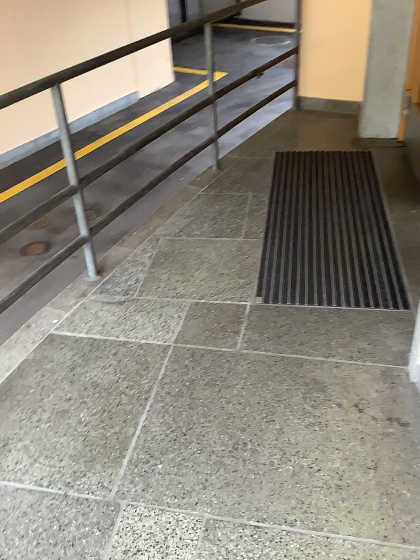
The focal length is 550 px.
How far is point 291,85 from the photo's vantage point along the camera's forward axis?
14.6 feet

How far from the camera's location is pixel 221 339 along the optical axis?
2220 mm

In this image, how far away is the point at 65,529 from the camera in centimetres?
158

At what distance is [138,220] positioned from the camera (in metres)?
3.04

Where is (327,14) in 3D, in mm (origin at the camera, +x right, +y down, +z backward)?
(891, -2003, -4055)

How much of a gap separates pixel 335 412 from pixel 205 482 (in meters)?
0.50

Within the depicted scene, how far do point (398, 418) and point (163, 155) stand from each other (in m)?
1.88

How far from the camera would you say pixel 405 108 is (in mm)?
3589

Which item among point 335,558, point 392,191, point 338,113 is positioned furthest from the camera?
point 338,113

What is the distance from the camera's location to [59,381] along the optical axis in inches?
81.8

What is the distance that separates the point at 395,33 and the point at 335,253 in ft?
5.79

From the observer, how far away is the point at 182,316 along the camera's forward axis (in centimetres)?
236

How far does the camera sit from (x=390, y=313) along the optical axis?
2273 mm

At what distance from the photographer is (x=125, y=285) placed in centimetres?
258

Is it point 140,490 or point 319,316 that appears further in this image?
point 319,316

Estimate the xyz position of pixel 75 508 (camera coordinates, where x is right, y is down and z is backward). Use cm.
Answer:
(-39, 66, -163)

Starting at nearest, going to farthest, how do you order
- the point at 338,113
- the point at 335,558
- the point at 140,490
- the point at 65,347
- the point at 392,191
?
the point at 335,558
the point at 140,490
the point at 65,347
the point at 392,191
the point at 338,113

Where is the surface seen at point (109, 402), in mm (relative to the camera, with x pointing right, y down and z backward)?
(-356, 431, -1979)

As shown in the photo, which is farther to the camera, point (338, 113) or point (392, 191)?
point (338, 113)

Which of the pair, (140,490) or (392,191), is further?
(392,191)

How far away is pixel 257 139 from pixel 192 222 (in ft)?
4.07

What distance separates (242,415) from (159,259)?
1.09m

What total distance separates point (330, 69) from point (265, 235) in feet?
6.90
